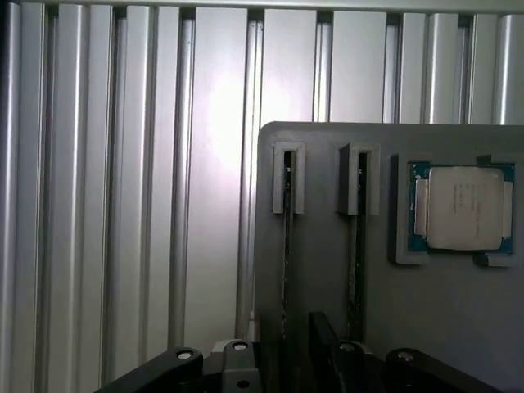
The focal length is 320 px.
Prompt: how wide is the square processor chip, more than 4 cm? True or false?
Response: True.

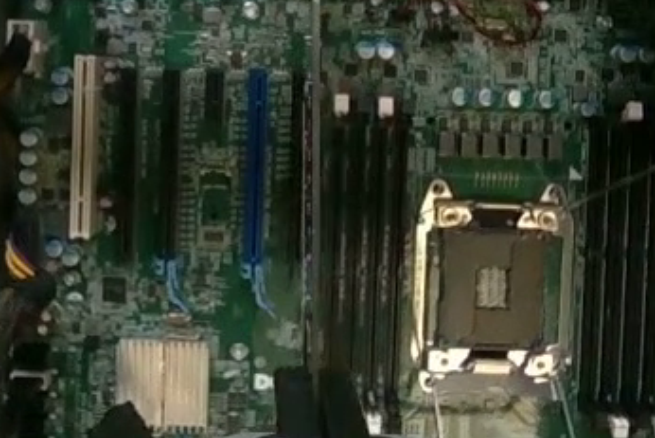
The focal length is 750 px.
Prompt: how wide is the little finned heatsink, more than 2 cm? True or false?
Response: True.

